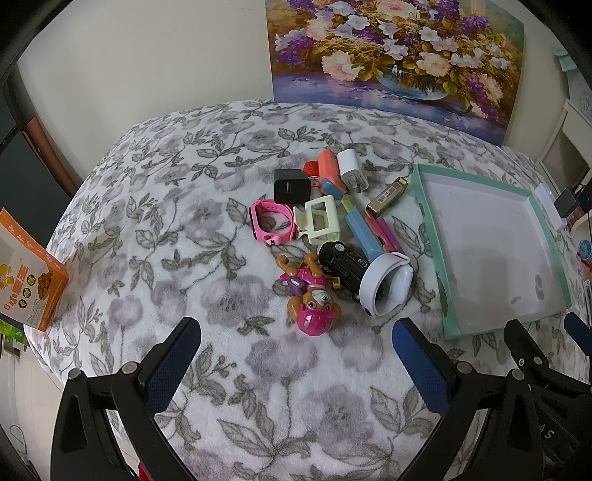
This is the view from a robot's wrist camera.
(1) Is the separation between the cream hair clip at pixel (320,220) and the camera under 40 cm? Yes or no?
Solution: Yes.
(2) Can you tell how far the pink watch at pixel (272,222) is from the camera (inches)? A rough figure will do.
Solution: 11 in.
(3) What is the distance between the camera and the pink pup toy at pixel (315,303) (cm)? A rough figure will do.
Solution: 19 cm.
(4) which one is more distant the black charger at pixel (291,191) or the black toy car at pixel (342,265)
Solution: The black charger.
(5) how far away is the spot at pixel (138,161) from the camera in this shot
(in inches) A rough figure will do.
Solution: 15 in.
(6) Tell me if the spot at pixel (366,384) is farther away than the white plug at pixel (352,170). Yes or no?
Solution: No.
